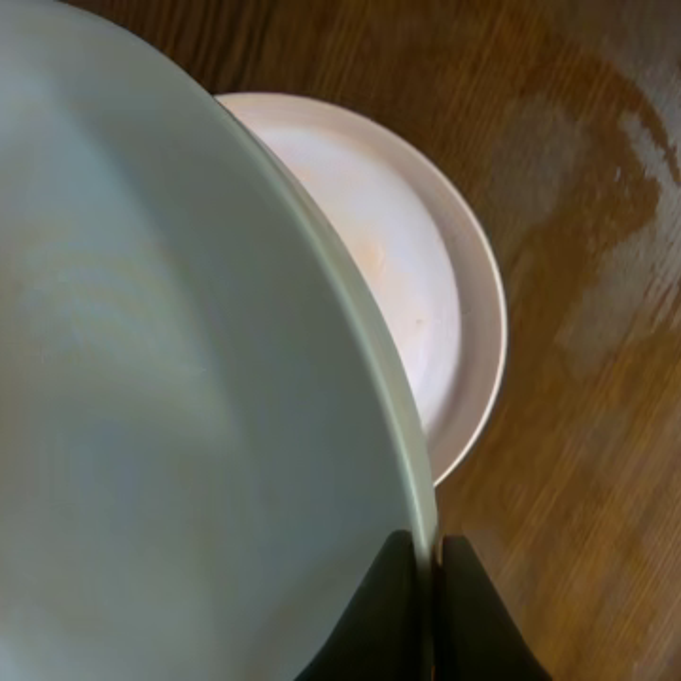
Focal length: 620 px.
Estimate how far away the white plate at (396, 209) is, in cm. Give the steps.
Actual size ~ 14.8 cm
Opposite edges: (314, 101), (489, 409)
Apparent size = sqrt((489 - 314)**2 + (409 - 101)**2) = 354 px
Distance = focal length * actual size / apparent size = 620 * 14.8 / 354 = 25.9 cm
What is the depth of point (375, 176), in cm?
25.1
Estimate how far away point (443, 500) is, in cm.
29.8
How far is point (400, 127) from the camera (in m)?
0.249
